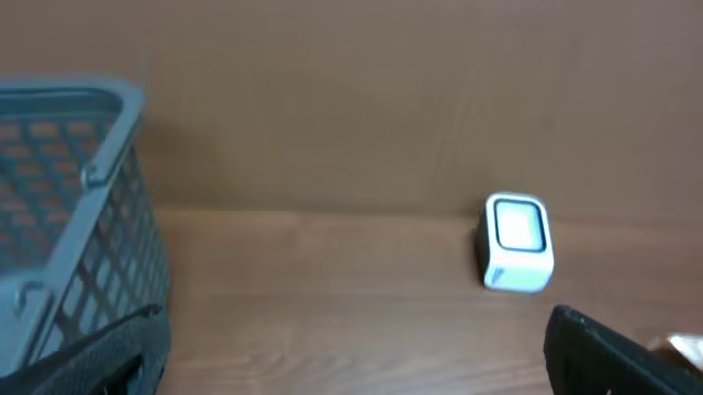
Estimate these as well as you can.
How far is the spot at pixel column 179, row 35 from me, looking through this camera?
444 millimeters
How far is the spot at pixel column 108, row 116 from me, looking through this camera?
369 millimeters
How far is the spot at pixel column 234, row 315 from me, looking through this camera?
477 millimeters
How far is the spot at pixel column 91, row 216 from me, looking through this camera?
245 millimeters
How far is the spot at pixel column 187, row 80 from me, looking through this camera?
483 millimeters
How far is the spot at pixel column 263, row 86 from me, looking through this camera?
488 millimeters
I'd like the distance from the camera to the spot at pixel column 132, row 78.
481 millimeters
